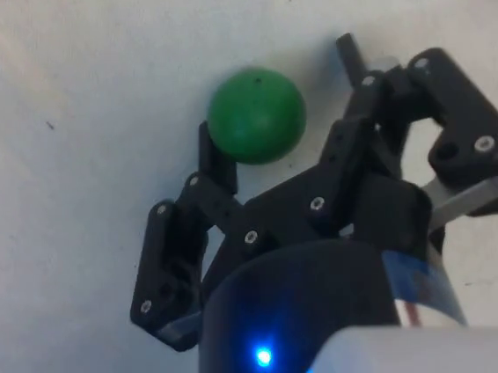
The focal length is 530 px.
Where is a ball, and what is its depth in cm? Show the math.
Position in the image: (257, 115)
Opposite edges: (227, 156), (285, 77)
Size in the image = √((285 − 227)² + (156 − 77)²) = 98 px
Physical size ≈ 4.2 cm
Depth = focal length × physical size ÷ size in the image = 530 × 4.2 ÷ 98 = 22.7 cm
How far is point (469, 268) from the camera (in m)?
0.348
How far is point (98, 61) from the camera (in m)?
0.241
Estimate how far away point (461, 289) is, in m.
0.361
